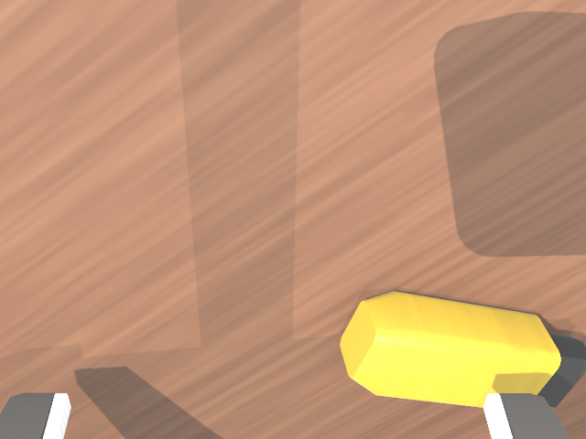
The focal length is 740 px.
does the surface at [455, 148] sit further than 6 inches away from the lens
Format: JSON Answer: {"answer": false}
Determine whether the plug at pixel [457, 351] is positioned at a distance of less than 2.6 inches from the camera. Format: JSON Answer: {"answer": false}
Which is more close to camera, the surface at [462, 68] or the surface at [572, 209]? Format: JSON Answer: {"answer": "surface at [462, 68]"}
